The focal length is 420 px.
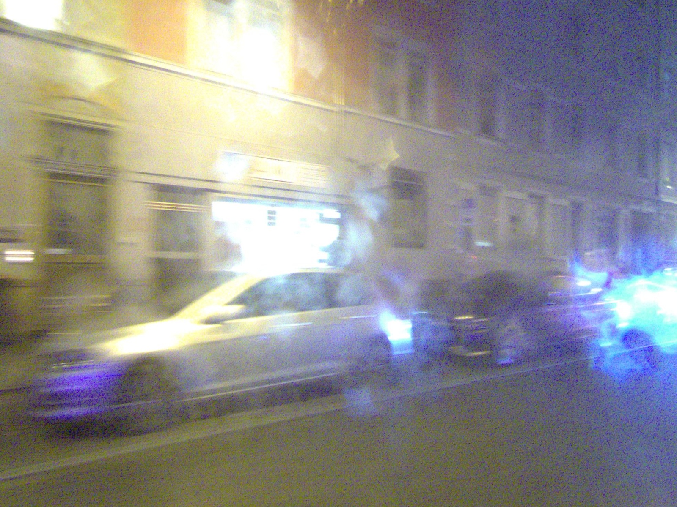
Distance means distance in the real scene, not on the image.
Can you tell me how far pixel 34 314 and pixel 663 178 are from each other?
2528cm

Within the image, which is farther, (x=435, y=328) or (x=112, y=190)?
(x=112, y=190)

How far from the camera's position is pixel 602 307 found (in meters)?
7.90

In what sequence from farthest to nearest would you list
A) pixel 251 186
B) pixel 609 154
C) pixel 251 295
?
pixel 609 154, pixel 251 186, pixel 251 295

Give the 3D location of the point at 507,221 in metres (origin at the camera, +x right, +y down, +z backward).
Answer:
(5.64, -1.03, -14.26)

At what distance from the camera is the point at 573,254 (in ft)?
55.8

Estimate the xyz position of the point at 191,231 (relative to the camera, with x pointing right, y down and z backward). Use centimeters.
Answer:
(-310, -45, -861)

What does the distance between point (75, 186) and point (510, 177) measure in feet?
41.7

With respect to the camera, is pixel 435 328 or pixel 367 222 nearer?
pixel 435 328

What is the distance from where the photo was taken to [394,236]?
1190 centimetres

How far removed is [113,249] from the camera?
7586 mm

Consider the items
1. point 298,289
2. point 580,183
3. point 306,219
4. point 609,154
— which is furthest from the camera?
point 609,154

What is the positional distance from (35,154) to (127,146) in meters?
1.48

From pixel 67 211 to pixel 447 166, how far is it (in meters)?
9.75

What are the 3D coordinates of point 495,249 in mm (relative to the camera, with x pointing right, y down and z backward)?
(5121, -143, -13964)

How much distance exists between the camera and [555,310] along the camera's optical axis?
702 centimetres

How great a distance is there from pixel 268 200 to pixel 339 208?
7.57ft

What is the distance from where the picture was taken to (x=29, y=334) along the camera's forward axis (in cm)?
650

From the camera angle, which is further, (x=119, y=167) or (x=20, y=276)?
(x=119, y=167)

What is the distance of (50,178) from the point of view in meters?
7.19

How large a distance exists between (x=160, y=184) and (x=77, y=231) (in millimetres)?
1716

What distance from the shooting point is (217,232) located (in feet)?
28.7

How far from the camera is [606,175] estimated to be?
701 inches
